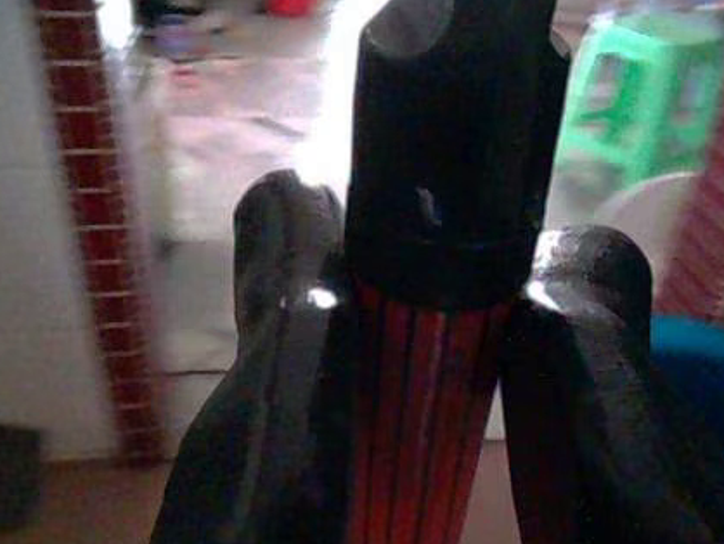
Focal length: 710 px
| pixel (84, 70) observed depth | 695 millimeters |
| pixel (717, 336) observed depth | 968 millimeters |
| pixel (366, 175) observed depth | 79 millimeters |
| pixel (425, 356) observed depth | 83 millimeters |
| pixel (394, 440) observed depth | 92 millimeters |
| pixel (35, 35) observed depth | 671 millimeters |
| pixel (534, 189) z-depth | 86 millimeters |
